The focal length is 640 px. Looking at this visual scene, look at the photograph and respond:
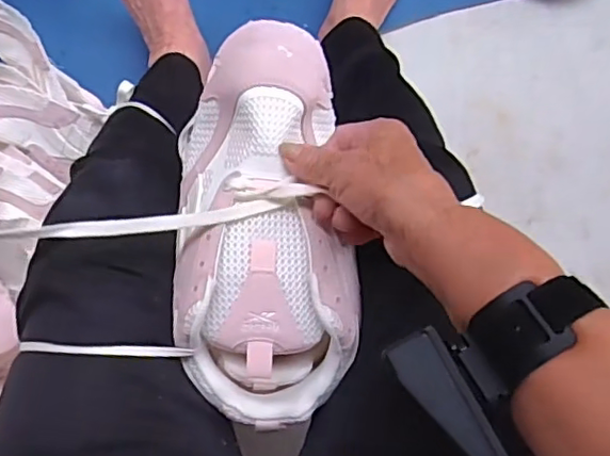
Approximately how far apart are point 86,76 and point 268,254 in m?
0.555

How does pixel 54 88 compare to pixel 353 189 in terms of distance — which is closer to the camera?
pixel 353 189

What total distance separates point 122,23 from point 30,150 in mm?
251

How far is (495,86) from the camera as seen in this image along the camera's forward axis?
2.667ft

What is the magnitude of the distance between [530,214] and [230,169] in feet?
1.659

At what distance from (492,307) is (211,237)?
176 millimetres

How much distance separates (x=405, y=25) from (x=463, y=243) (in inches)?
22.34

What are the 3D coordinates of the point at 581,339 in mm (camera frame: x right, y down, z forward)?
(119, 48, 272)

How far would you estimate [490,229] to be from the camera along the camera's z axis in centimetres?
31.1

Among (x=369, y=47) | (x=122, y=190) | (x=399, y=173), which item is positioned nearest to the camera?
(x=399, y=173)

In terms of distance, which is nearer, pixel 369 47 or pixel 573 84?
pixel 369 47

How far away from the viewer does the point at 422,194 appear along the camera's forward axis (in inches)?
12.97

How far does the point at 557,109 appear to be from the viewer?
808mm

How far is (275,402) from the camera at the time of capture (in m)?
0.401

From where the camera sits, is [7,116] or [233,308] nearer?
[233,308]

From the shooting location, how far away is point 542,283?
0.946 ft

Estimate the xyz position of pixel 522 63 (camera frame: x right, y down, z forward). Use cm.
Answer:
(27.9, -21.2, 81.6)

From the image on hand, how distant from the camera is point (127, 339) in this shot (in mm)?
391

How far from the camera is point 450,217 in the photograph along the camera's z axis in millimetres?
319

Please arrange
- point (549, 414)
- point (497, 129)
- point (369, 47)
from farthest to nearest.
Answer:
point (497, 129), point (369, 47), point (549, 414)

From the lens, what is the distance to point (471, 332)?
0.999 ft

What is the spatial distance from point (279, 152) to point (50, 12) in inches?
21.25

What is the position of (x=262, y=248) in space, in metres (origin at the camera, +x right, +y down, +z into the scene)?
(-0.026, 0.013, 0.390)
